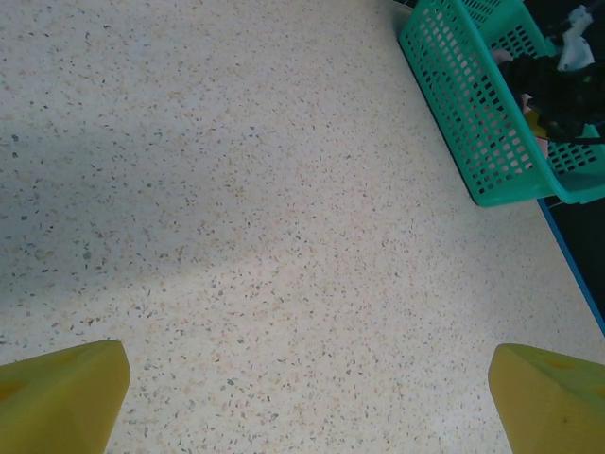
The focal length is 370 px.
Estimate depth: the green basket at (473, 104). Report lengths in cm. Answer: roughly 44.6 centimetres
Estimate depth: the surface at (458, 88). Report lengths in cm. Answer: roughly 46.0 centimetres
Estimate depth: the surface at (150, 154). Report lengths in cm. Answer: roughly 26.3 centimetres
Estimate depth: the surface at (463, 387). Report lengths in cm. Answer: roughly 34.7 centimetres
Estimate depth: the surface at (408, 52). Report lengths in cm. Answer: roughly 51.8 centimetres
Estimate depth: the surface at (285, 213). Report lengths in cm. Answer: roughly 30.9 centimetres
